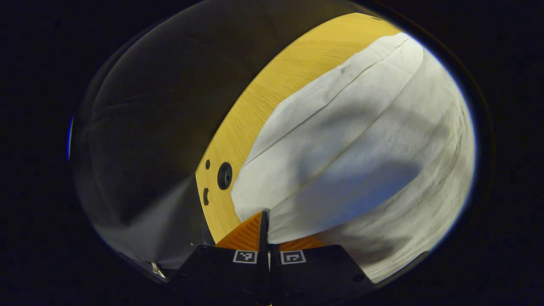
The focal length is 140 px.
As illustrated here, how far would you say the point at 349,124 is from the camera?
4.09 inches

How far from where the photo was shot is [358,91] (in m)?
0.098

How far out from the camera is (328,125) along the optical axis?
117 millimetres

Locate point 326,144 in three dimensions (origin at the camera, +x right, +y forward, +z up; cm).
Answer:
(4.9, 11.5, 1.1)

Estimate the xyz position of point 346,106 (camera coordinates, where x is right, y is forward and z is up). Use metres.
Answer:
(0.071, 0.106, 0.053)

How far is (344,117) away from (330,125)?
0.016 meters

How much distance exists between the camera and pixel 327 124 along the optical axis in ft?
0.388

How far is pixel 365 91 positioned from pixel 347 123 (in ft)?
0.142

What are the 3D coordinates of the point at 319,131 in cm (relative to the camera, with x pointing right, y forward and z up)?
(4.6, 12.2, 2.6)

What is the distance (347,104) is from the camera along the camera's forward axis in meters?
0.106

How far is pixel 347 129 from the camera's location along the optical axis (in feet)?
0.343

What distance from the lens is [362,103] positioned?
0.313ft

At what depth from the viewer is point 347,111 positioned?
0.106 m

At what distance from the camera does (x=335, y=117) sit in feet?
0.372
